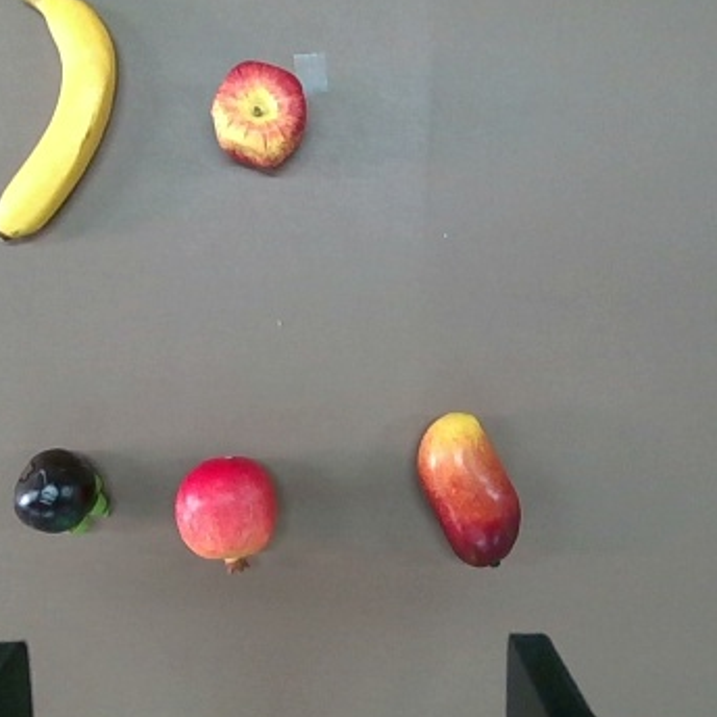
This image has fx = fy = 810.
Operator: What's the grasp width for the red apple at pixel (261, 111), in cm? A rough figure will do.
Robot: 6
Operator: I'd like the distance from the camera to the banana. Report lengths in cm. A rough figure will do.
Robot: 59
